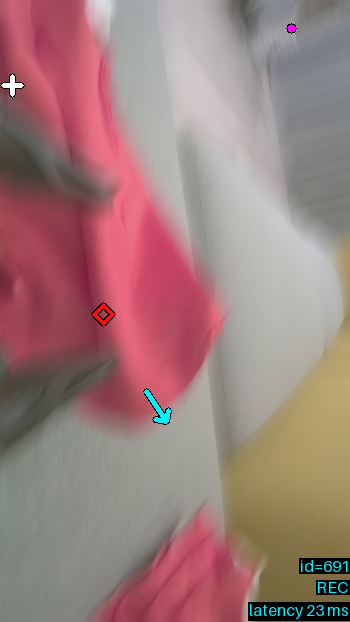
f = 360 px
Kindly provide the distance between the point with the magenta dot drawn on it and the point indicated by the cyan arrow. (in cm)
I get 343.3 centimetres.

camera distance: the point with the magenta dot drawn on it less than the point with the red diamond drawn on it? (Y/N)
N.

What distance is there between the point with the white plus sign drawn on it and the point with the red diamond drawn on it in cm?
approx 10.7 centimetres

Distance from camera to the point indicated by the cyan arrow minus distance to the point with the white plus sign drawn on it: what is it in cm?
Roughly 15.7 centimetres.

